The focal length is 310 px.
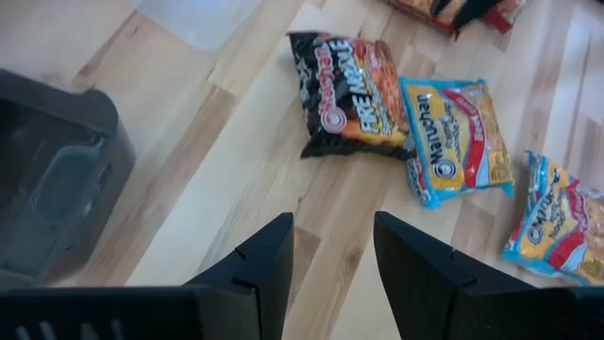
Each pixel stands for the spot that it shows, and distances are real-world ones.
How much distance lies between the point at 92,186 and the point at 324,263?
0.643 feet

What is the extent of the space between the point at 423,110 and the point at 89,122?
31.0 centimetres

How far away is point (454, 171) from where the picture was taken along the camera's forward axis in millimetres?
305

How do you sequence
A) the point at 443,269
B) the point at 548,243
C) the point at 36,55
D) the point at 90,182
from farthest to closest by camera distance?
1. the point at 548,243
2. the point at 36,55
3. the point at 90,182
4. the point at 443,269

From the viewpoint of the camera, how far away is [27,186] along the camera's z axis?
239 millimetres

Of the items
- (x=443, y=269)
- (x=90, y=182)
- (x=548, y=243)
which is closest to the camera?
(x=443, y=269)

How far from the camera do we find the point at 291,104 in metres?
0.317

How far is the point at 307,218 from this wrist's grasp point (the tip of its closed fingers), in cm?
18.6

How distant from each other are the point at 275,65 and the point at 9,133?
23.6 cm

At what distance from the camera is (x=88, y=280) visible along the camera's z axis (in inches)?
9.28

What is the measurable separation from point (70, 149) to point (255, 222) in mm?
166

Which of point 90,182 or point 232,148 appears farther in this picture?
point 232,148

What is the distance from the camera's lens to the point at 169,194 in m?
0.266

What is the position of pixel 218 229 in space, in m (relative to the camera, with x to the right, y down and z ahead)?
(-0.076, 0.050, 0.270)

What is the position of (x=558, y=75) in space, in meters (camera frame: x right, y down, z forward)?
(0.370, -0.143, 0.440)

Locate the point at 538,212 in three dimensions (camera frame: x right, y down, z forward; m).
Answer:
(0.255, 0.043, 0.330)

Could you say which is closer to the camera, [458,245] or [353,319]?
[353,319]

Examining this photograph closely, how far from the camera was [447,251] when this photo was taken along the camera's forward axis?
0.242ft

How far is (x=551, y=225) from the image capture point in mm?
331

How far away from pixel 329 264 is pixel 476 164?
0.586ft

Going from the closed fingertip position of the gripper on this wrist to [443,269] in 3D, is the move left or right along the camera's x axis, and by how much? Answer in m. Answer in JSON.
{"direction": "right", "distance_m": 0.019}

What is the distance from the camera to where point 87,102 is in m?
0.212

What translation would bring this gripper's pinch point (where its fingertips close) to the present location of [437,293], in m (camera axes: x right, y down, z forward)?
(0.018, 0.007, -0.045)

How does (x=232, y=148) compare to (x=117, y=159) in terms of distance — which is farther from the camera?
(x=232, y=148)

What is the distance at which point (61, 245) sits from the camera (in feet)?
0.590

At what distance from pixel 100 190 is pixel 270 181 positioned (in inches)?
5.38

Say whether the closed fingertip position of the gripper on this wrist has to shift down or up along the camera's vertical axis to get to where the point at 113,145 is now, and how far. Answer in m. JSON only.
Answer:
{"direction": "up", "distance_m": 0.037}
